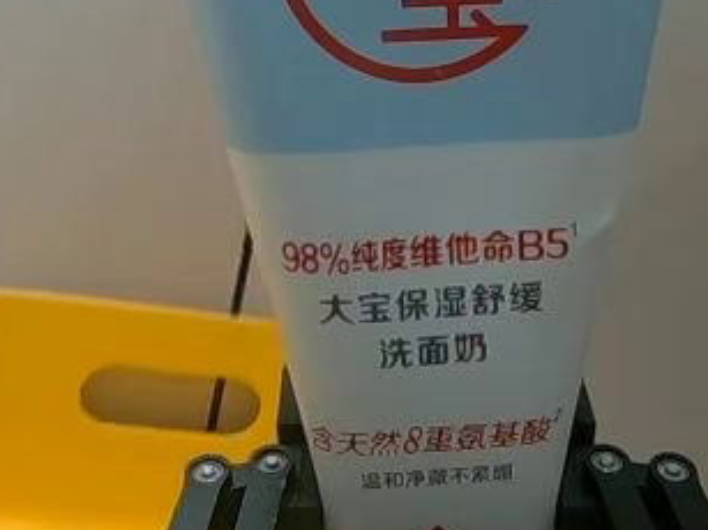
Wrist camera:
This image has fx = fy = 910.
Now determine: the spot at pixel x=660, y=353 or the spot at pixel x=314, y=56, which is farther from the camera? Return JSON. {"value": "spot at pixel x=660, y=353"}
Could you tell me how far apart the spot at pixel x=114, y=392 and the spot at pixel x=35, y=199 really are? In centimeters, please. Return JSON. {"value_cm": 10}
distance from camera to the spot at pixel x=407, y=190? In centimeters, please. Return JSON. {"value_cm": 13}
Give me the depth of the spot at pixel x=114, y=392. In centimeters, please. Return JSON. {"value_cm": 42}
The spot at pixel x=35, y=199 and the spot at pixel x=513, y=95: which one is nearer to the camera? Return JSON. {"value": "spot at pixel x=513, y=95"}
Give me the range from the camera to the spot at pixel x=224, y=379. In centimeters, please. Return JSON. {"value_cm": 43}
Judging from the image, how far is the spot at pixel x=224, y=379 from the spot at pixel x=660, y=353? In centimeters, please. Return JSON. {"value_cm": 22}
